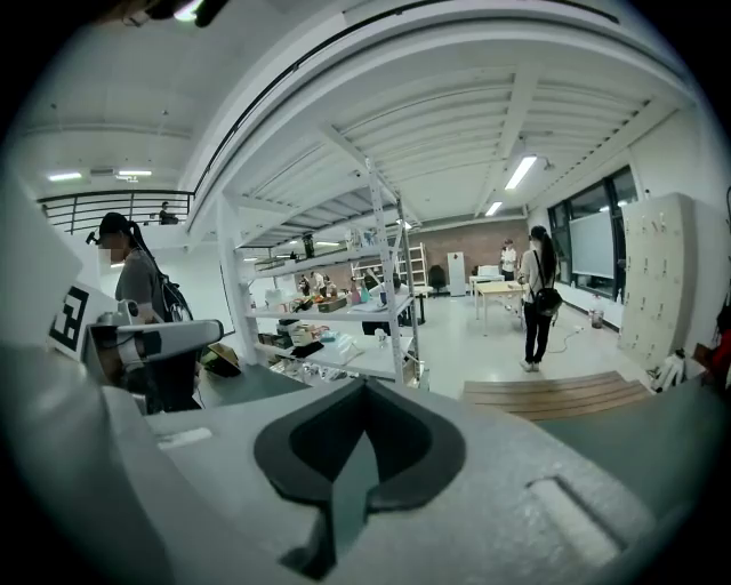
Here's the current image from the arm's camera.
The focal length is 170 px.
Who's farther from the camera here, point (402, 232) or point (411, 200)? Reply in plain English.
Farther: point (411, 200)
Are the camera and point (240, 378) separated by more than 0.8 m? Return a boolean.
True
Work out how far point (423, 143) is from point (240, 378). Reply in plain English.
Around 3.75 m, point to point.
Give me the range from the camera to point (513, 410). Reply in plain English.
Maybe 0.93 m.
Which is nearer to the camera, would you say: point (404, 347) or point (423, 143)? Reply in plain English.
It looks like point (404, 347) is nearer.
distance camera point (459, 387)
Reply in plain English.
1.56 m or so.
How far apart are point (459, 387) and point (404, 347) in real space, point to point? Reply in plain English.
That's roughly 0.81 m.
